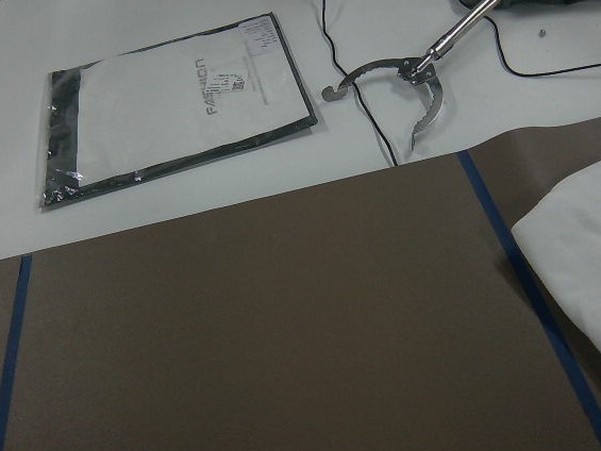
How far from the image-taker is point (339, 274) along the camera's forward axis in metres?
0.392

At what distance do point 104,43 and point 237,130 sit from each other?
32.5 cm

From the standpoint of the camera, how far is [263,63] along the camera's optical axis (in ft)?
2.352

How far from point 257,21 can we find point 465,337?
61.0 cm

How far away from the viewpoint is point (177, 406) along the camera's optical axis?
0.353 m

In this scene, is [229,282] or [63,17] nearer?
[229,282]

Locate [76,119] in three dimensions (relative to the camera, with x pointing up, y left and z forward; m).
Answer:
(0.149, 0.315, 0.707)

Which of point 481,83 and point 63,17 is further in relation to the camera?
point 63,17

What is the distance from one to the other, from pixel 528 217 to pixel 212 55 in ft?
1.771

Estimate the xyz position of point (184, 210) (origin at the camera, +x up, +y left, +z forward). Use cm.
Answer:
(1.8, 13.7, 59.0)

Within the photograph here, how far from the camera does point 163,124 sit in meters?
0.674

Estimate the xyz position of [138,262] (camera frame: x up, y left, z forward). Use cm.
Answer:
(-3.1, 13.8, 42.7)

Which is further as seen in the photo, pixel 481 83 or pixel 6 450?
pixel 481 83

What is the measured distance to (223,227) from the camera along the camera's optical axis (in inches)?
17.11

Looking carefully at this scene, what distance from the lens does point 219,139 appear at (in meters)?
0.643

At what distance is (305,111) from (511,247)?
0.344 m

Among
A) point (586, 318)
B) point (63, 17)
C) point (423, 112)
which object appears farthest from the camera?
point (63, 17)

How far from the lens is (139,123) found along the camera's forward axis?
68.2cm

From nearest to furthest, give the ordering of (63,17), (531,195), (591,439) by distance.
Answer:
(591,439) < (531,195) < (63,17)

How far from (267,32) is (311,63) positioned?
103mm

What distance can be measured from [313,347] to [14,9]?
0.897 metres

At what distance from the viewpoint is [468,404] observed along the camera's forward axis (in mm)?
324

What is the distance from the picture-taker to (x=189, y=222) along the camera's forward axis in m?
0.443
